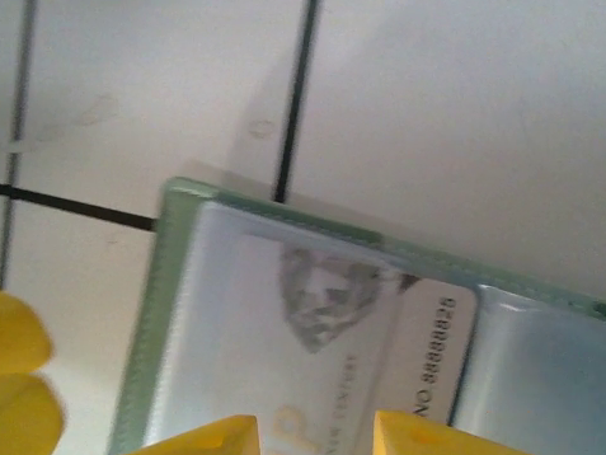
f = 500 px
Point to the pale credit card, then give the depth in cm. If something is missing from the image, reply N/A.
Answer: column 329, row 314, 11.0 cm
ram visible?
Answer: No
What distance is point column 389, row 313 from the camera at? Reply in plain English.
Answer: Relative to the camera, point column 389, row 313 sits at a depth of 10.5 cm.
